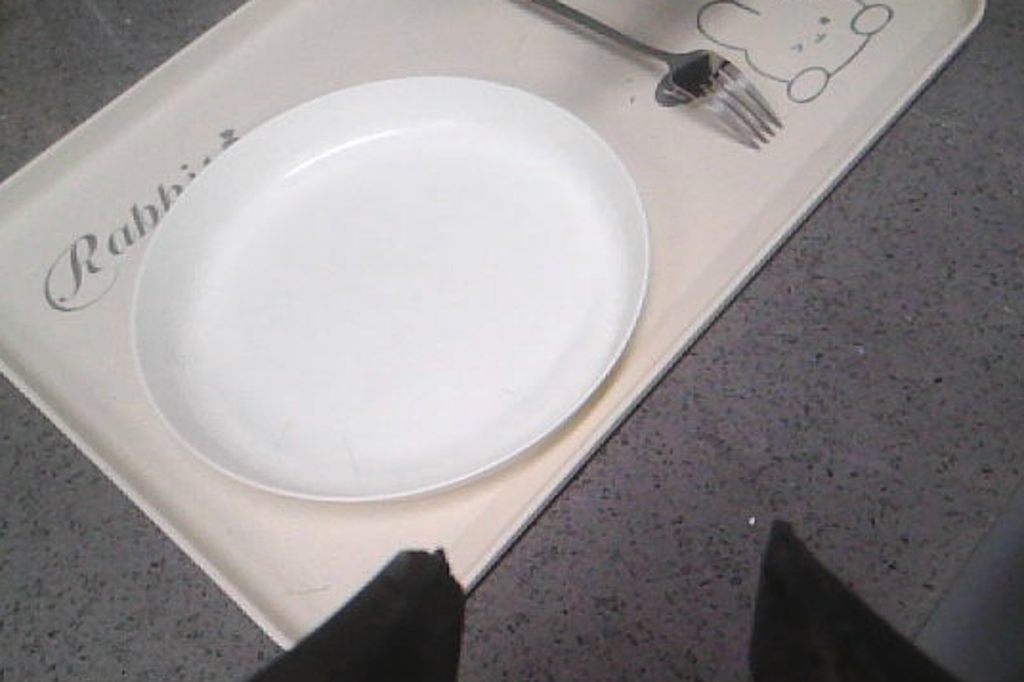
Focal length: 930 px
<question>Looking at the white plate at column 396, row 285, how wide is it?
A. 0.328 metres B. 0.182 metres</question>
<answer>B.</answer>
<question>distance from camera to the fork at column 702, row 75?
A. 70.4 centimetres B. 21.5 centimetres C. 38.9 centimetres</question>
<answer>C.</answer>
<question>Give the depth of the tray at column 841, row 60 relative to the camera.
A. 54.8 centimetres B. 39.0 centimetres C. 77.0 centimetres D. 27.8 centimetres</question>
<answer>B.</answer>
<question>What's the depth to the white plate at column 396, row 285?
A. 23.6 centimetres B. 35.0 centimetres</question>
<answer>B.</answer>
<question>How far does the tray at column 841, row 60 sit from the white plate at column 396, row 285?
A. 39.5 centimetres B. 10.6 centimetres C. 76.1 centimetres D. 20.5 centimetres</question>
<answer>D.</answer>
